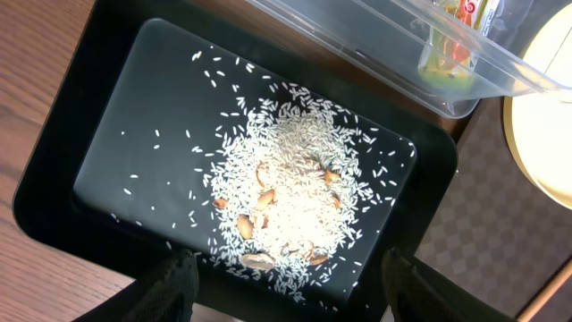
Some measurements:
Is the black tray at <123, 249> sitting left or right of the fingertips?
Left.
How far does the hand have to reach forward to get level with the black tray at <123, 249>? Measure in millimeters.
98 mm.
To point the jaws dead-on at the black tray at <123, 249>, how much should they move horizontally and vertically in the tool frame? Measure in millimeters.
Left 126 mm, down 85 mm.
